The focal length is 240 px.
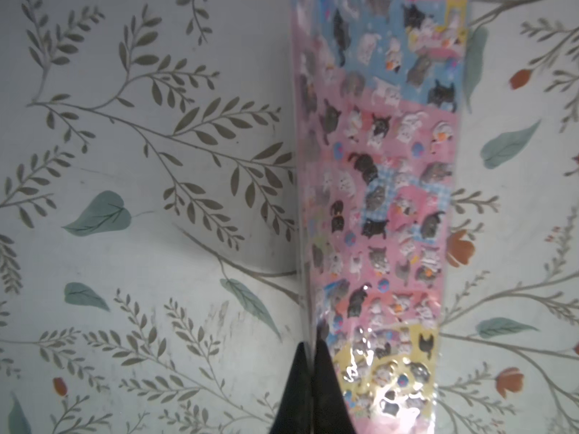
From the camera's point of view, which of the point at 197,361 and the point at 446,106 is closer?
the point at 446,106

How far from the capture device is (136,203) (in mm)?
120

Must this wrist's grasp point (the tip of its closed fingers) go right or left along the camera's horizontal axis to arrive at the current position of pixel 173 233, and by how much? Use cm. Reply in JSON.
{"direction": "left", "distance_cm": 6.3}

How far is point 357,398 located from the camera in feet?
0.396

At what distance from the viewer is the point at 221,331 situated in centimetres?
12.5

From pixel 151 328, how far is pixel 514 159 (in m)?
0.190

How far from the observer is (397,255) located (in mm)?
113

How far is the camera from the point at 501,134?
0.104 meters

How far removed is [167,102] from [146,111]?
0.010 metres

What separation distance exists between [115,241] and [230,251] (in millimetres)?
54

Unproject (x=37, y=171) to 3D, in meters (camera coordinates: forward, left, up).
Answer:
(0.122, 0.114, 0.019)

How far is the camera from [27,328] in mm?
131

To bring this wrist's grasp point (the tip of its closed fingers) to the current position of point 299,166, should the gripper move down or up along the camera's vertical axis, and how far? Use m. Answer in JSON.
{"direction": "up", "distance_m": 0.072}

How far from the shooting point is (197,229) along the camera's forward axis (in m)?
0.119

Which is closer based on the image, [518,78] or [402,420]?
[518,78]

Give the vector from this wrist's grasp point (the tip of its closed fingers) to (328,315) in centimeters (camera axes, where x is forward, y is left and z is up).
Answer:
(2.1, -1.1, 0.6)

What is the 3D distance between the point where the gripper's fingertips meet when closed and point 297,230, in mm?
49

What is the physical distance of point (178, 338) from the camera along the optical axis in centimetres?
12.7

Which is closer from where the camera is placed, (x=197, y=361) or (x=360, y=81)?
(x=360, y=81)

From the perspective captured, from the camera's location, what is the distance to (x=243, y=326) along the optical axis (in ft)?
0.405

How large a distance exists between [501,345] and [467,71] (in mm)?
126

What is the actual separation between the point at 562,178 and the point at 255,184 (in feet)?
0.475

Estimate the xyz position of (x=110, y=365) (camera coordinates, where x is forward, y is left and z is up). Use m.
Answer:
(0.131, 0.090, -0.070)

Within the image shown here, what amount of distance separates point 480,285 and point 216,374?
139mm

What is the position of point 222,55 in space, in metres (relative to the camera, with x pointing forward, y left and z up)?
(0.109, 0.029, 0.066)
